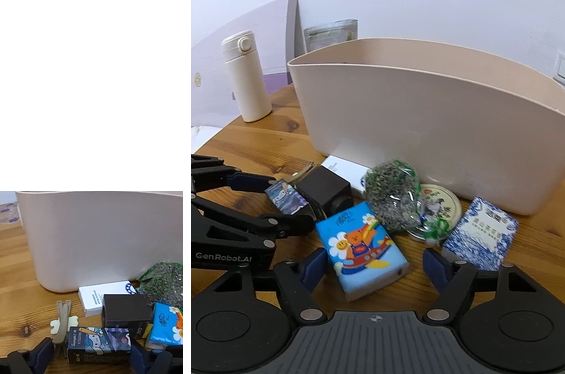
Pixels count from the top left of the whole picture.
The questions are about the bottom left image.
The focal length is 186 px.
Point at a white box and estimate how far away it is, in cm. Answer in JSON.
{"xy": [91, 298], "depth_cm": 19.3}
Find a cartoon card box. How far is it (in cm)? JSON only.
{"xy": [99, 345], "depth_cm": 13.4}
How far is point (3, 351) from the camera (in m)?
0.160
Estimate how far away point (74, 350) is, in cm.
13.3
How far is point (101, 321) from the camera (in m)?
0.188
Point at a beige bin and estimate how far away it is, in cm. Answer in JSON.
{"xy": [116, 234], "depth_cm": 16.2}
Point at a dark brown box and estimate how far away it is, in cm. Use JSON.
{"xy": [126, 310], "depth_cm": 15.9}
